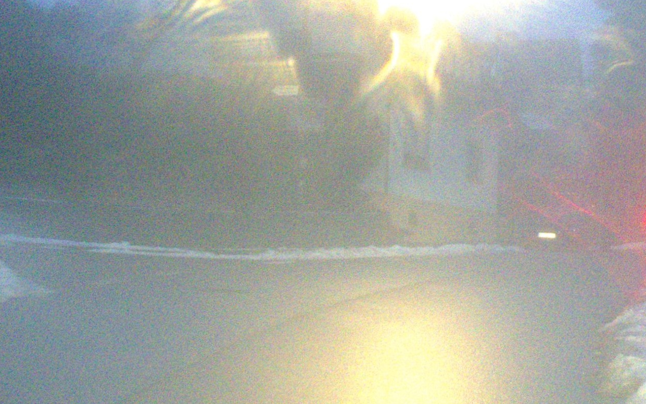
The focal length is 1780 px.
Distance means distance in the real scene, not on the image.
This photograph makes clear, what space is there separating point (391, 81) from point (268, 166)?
12165 mm

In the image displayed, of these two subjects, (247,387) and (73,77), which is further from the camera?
(73,77)

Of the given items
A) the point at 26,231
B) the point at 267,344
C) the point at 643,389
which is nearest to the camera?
the point at 643,389

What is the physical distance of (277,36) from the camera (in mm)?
52213

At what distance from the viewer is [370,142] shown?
45.1 metres

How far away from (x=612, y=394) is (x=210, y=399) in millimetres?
3140

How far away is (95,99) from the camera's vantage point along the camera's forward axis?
36.9 metres

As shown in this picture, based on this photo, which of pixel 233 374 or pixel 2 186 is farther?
pixel 2 186

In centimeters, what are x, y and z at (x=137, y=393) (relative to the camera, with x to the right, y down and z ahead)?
(-133, 136, 1277)

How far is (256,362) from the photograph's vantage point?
15650 millimetres

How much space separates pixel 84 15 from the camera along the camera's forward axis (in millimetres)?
46426

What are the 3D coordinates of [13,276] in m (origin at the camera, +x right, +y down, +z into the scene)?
(-4.01, 0.96, 23.26)

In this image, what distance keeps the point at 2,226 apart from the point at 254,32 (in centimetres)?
1807

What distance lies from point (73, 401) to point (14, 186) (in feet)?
83.1

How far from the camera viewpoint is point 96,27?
46893 mm

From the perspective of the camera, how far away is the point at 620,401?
45.0ft

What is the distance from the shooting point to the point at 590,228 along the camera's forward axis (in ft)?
174

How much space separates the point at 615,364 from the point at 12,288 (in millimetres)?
8559

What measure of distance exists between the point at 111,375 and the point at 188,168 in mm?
24414

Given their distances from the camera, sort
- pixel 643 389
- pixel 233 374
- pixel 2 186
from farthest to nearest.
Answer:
1. pixel 2 186
2. pixel 233 374
3. pixel 643 389

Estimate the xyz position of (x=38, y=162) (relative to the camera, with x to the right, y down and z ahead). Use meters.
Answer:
(-5.94, -0.82, 37.36)

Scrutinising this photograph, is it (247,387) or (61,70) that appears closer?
(247,387)

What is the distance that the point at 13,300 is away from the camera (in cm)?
2131
